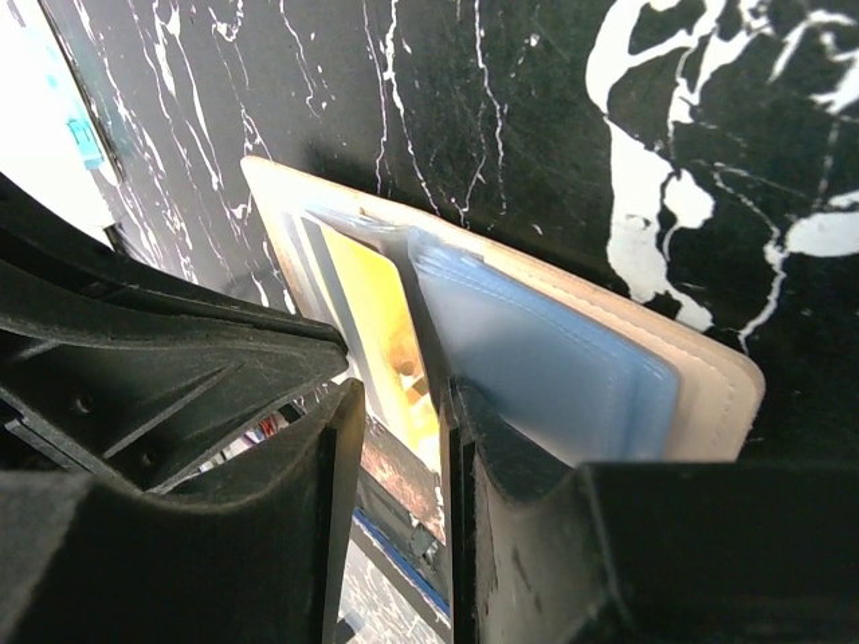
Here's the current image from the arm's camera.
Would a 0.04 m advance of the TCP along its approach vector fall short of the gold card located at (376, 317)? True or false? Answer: false
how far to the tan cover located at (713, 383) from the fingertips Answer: 8.4 cm from the fingertips.
